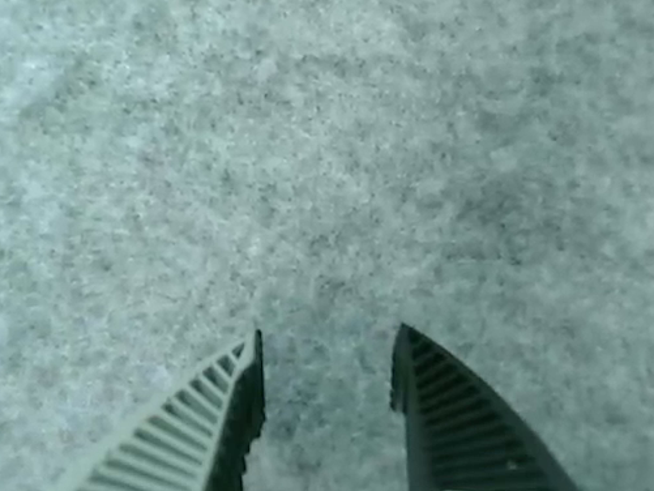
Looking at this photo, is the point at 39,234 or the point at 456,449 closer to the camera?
the point at 456,449

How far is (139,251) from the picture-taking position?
0.484 feet

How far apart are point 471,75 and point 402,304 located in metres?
0.060

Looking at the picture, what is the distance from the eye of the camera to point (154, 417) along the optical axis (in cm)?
10.0

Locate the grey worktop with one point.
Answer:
(303, 90)

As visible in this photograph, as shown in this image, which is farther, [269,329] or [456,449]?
[269,329]

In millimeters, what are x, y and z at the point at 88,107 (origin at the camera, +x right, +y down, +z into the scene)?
(-58, -34, 144)

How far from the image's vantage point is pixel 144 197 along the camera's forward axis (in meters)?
0.147

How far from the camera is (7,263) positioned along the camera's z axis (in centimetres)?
14.5

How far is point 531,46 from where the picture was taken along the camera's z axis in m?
0.149

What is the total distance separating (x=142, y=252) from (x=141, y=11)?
5.9 centimetres

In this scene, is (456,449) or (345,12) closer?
(456,449)

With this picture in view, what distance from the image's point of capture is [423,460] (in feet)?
0.279

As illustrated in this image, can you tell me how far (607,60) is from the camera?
15.0 centimetres

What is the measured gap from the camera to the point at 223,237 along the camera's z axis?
14.9 cm

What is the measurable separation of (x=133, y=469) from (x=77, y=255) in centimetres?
7.3

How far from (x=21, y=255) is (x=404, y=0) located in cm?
11.3

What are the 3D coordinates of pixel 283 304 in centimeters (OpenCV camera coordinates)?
(-1.1, 1.5, 15.1)
